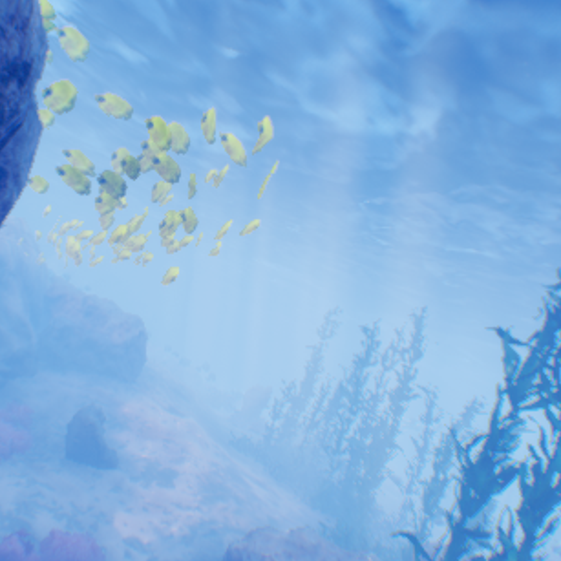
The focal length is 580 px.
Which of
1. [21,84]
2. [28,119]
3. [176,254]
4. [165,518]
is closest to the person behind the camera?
[21,84]

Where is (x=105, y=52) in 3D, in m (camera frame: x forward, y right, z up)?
(22.24, -7.21, 9.41)

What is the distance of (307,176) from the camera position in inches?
1094

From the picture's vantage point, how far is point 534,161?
1893cm

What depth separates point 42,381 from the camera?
21.6 m

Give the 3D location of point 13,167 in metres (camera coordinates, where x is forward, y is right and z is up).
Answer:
(7.27, -3.60, 1.53)

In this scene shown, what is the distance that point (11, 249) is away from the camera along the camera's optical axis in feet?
77.5

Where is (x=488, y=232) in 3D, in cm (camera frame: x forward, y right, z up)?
(2626, 842, 220)

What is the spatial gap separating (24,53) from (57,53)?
21.9 metres

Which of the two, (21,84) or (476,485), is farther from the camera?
(476,485)

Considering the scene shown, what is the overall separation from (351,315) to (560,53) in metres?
52.2

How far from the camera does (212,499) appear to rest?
18.2m

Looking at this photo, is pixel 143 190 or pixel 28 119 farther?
pixel 143 190

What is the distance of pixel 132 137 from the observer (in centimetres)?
3270

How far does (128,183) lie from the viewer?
45713 mm

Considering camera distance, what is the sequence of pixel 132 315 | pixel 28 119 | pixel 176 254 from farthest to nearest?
1. pixel 176 254
2. pixel 132 315
3. pixel 28 119

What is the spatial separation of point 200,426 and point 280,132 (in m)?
12.1

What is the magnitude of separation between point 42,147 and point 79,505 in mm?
36919

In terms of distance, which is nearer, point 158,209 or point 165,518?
point 165,518

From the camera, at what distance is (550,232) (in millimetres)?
23849

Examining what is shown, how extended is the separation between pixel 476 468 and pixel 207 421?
1840cm

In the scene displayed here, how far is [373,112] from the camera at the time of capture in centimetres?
1938

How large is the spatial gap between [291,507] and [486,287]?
18.7 meters
